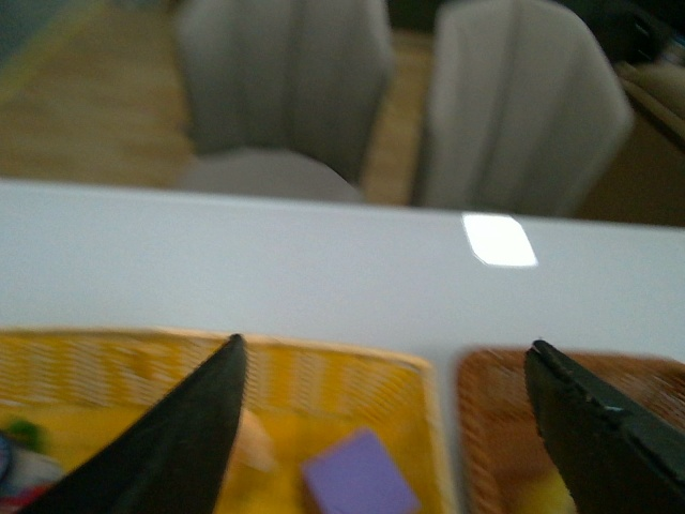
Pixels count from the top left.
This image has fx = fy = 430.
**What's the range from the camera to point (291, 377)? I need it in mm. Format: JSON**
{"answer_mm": 344}

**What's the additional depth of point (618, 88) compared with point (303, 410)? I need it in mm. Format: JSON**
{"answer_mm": 505}

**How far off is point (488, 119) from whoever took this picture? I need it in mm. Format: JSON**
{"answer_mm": 881}

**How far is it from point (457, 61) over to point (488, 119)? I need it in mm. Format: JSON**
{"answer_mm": 141}

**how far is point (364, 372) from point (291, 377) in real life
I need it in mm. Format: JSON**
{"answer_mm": 59}

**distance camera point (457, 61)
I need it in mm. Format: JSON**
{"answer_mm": 805}

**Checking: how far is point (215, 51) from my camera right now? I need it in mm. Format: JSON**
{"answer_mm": 919}

